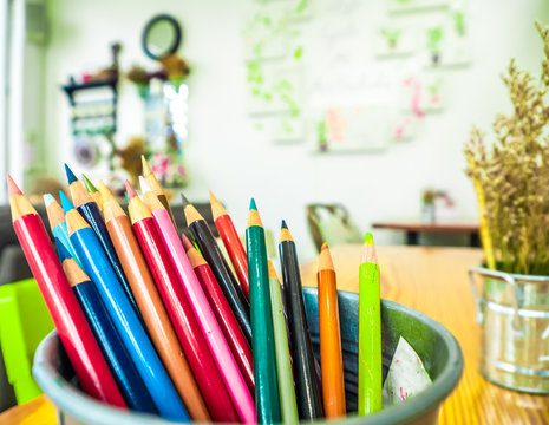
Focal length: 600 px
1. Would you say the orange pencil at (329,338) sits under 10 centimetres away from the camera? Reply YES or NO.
NO.
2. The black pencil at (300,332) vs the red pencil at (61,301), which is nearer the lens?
Pretty sure it's the red pencil.
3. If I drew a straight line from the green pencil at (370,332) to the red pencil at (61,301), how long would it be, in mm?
Somewhere around 102 millimetres.
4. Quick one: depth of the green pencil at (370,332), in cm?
Its depth is about 20.9 centimetres.
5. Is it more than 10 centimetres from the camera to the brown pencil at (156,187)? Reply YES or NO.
YES.
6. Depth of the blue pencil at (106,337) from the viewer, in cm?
Close to 18.7 centimetres.
